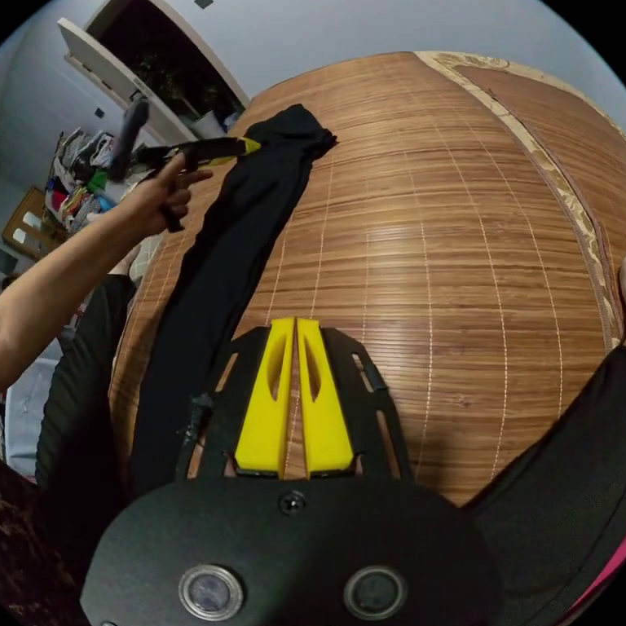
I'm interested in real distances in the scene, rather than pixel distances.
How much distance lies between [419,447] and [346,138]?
486 mm

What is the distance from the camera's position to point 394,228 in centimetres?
25.0

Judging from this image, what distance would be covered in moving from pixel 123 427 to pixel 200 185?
0.608 meters

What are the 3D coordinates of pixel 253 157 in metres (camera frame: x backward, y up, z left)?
(-0.427, 0.342, 0.125)

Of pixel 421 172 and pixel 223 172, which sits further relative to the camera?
pixel 223 172

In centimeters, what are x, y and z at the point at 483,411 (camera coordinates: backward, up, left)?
(-15.1, -7.9, -14.7)

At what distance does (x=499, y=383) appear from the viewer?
153 mm

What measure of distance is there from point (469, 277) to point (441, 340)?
72 mm

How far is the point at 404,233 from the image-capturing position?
0.796 ft

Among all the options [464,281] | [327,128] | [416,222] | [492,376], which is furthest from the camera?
[327,128]

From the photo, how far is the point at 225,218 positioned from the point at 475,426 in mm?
446

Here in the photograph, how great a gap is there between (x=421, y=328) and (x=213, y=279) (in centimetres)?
27.4

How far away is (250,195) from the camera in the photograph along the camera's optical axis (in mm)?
364

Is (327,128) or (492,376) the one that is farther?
(327,128)

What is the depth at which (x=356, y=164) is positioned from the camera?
32.0cm

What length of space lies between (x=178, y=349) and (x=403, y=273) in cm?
30.4

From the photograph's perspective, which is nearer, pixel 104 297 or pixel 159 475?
pixel 159 475

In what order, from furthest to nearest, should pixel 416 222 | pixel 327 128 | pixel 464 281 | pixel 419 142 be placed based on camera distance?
pixel 327 128 > pixel 419 142 > pixel 416 222 > pixel 464 281

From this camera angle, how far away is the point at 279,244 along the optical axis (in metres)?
0.313

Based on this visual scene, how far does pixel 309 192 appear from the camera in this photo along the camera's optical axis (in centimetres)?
33.3

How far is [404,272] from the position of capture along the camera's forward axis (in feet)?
0.742

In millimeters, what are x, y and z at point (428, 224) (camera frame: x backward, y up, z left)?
(-235, 102, -132)

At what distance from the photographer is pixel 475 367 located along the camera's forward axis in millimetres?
167
